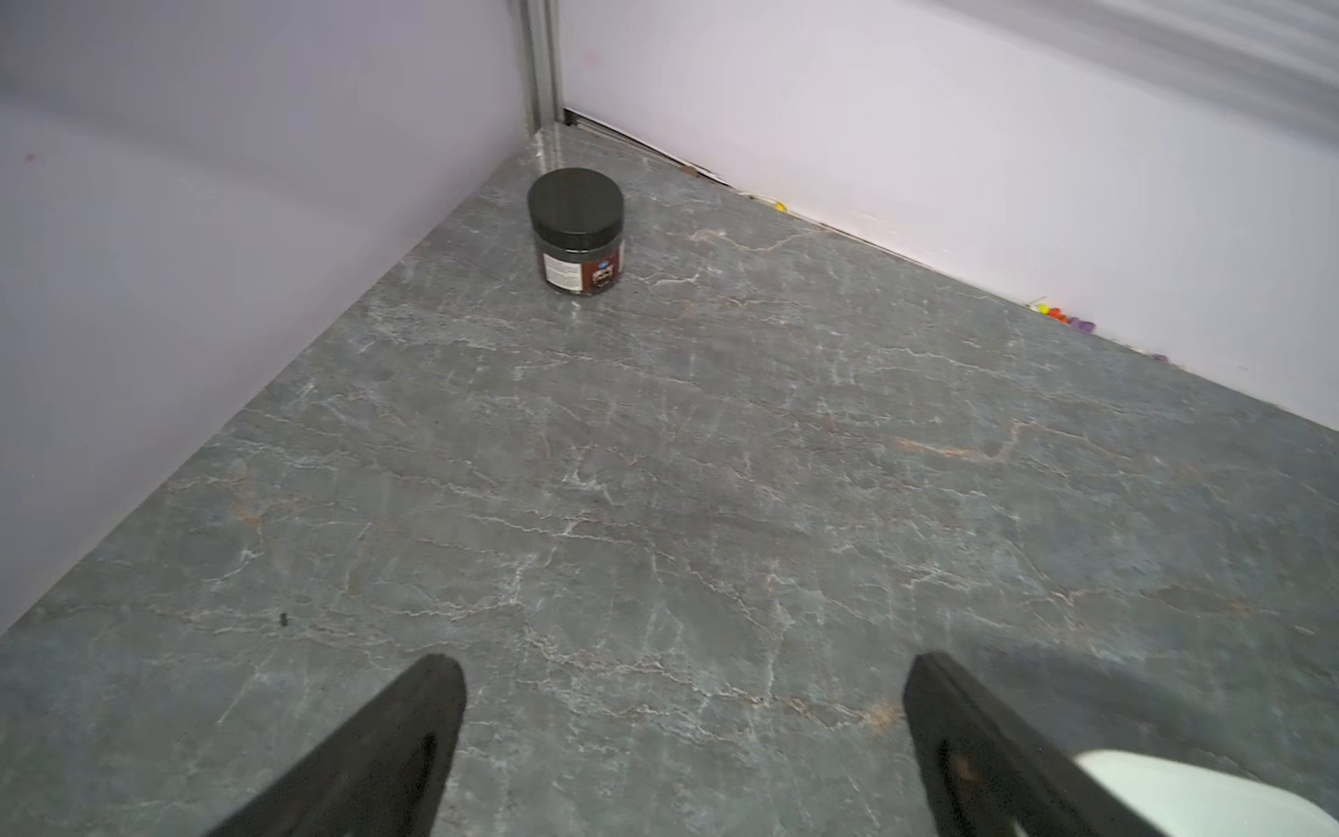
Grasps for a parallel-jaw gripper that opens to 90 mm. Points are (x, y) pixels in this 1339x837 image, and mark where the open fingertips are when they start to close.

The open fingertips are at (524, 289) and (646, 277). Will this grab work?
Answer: No

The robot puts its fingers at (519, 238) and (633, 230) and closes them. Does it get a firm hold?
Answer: Yes

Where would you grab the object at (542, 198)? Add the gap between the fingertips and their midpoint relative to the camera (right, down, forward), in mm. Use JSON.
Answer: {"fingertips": [[518, 236], [635, 237]], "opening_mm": 87, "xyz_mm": [-71, -124, 354]}

